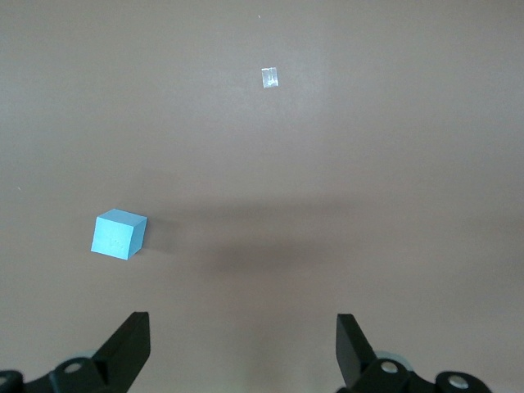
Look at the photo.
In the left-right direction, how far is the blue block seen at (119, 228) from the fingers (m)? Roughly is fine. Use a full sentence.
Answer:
For the fingers to line up with the blue block seen at (119, 228), the hand should shift 0.22 m left.
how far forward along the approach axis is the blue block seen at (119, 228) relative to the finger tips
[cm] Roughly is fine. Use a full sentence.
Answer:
Depth-wise, along the approach, the blue block seen at (119, 228) lies in front of the fingers by 34 cm.
